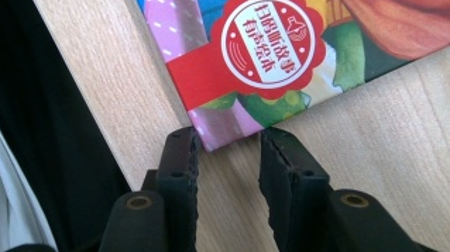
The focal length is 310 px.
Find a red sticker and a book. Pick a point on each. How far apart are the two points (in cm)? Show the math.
Red sticker: at (263, 52), depth ~ 11.2 cm
Book: at (278, 33), depth ~ 11.1 cm
Gap across the image ~ 0.9 cm
Depth gap = 11.2 - 11.1 = 0.1 cm
Straight-line distance = sqrt(gap across the image**2 + depth gap**2) = sqrt(0.9**2 + 0.1**2) = 0.9 cm
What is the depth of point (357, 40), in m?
0.110
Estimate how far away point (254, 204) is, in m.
0.131
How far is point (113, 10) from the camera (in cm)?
12.5
